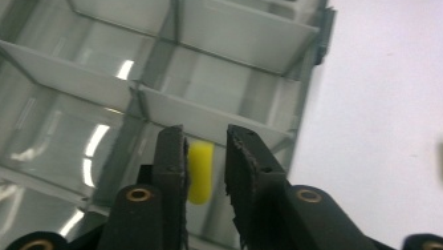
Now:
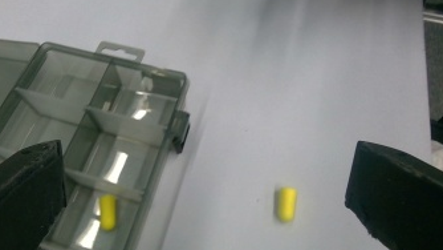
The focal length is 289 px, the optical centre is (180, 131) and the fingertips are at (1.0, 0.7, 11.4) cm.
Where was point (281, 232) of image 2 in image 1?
out of view
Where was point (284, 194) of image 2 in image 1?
out of view
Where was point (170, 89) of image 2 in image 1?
out of view
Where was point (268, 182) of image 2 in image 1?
[428, 131]
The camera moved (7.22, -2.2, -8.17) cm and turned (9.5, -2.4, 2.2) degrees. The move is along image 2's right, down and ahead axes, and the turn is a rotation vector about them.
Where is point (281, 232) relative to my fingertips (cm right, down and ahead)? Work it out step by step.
Same point in image 1: out of view, so can't triangulate
Estimated depth ≈ 21.6 cm
Right of the camera = (x − centre x) × depth / focal length = (281 − 180) × 21.6 / 289 = 7.5 cm
Down from the camera = (y − centre y) × depth / focal length = (232 − 131) × 21.6 / 289 = 7.5 cm
Offset = (right, down, depth) − fingertips = (7.5, 7.5, 21.6) − (1.0, 0.7, 11.4) = (6.5, 6.8, 10.2) cm
Between the fingers? no
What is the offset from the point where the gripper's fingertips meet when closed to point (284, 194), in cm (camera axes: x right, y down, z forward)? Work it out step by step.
Same point in image 1: out of view, so can't triangulate
Estimated depth ≈ 21.7 cm
Right of the camera = (x − centre x) × depth / focal length = (284 − 180) × 21.7 / 289 = 7.8 cm
Down from the camera = (y − centre y) × depth / focal length = (194 − 131) × 21.7 / 289 = 4.7 cm
Offset = (right, down, depth) − fingertips = (7.8, 4.7, 21.7) − (1.0, 0.7, 11.4) = (6.8, 4.0, 10.3) cm
Between the fingers? no
